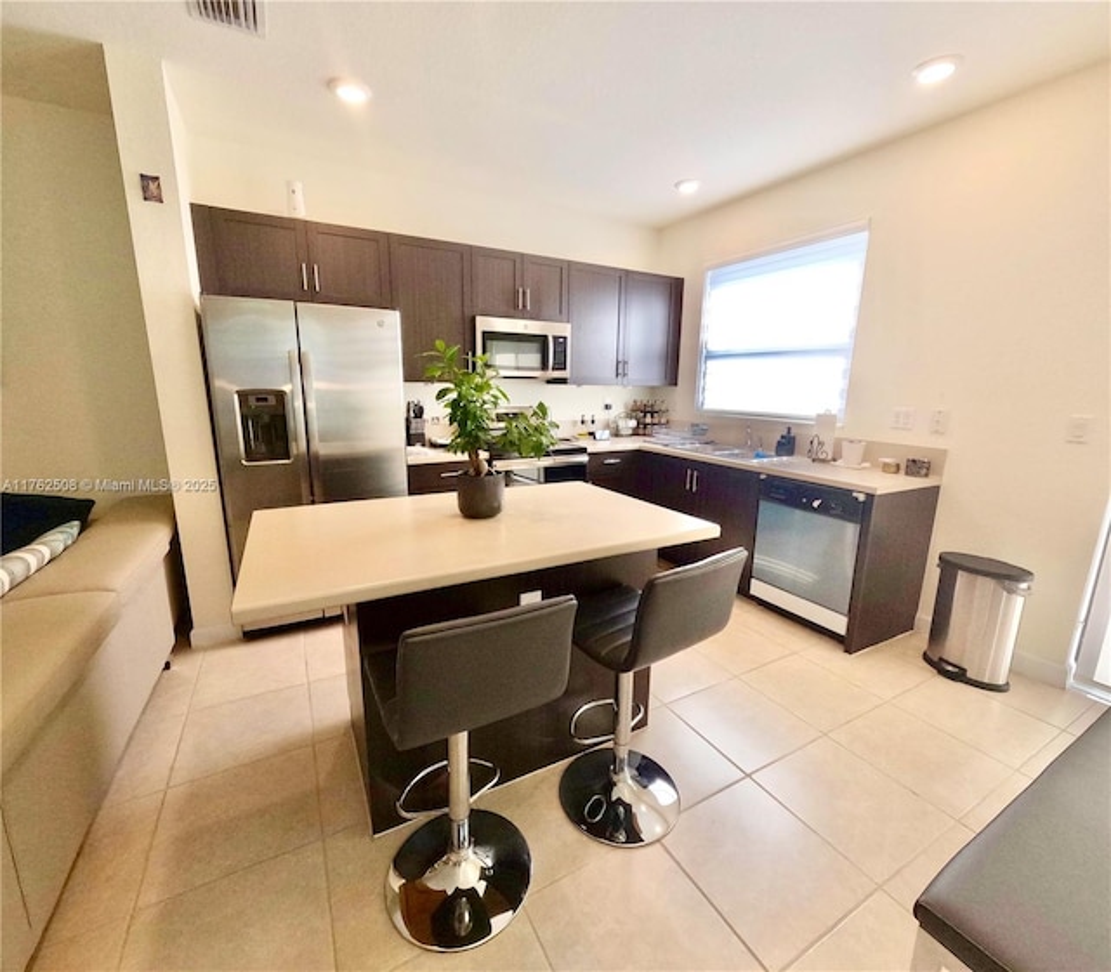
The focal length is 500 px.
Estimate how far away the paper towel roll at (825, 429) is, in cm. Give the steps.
Edges: (833, 413), (829, 451)
Actual size ≈ 24.2 cm
Size in the image = √((833 - 829)² + (451 - 413)²) = 38 px
Distance = focal length × actual size / size in the image = 500 × 24.2 / 38 = 318.4 cm
